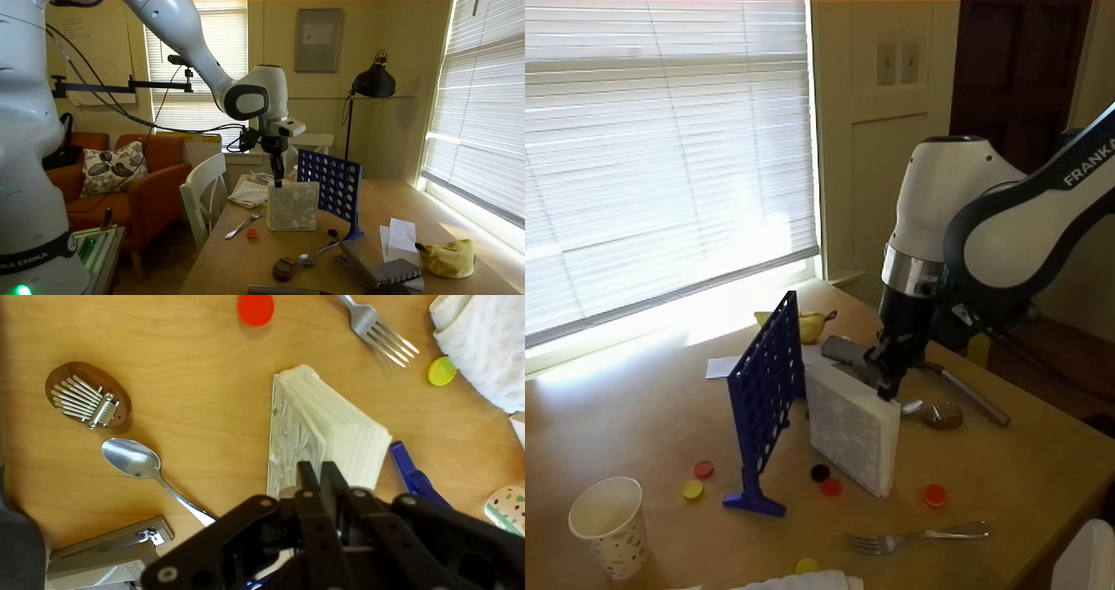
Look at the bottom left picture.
| camera depth of the tan table at (x=196, y=376) | 298 millimeters |
| camera-to-rigid white holder at (x=293, y=434) distance | 225 millimeters |
| range to pixel (x=256, y=381) | 309 millimeters |
